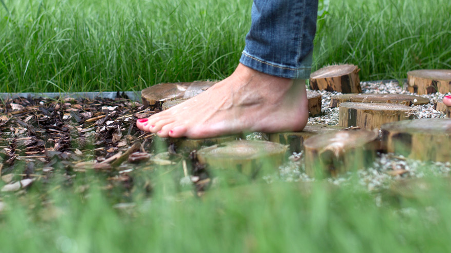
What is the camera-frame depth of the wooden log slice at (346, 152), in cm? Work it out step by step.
Edge pixels: (304, 152), (380, 146)
True size across the line of sight ≈ 10.9 cm
Size in the image = √((380 − 304)² + (152 − 146)²) = 76 px
Focal length ≈ 700 px
Depth = focal length × true size ÷ size in the image = 700 × 10.9 ÷ 76 = 100.4 cm
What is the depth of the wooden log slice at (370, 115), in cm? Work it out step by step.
Edge pixels: (338, 115), (409, 117)
True size across the line of sight ≈ 12.4 cm
Size in the image = √((409 − 338)² + (117 − 115)²) = 71 px
Depth = focal length × true size ÷ size in the image = 700 × 12.4 ÷ 71 = 122.3 cm
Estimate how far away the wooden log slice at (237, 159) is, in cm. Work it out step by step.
Edge pixels: (197, 158), (290, 154)
True size across the line of sight ≈ 13.5 cm
Size in the image = √((290 − 197)² + (158 − 154)²) = 93 px
Depth = focal length × true size ÷ size in the image = 700 × 13.5 ÷ 93 = 101.6 cm
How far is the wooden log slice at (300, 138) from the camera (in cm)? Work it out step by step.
Edge pixels: (272, 141), (338, 127)
True size across the line of sight ≈ 11.2 cm
Size in the image = √((338 − 272)² + (141 − 127)²) = 67 px
Depth = focal length × true size ÷ size in the image = 700 × 11.2 ÷ 67 = 117.0 cm
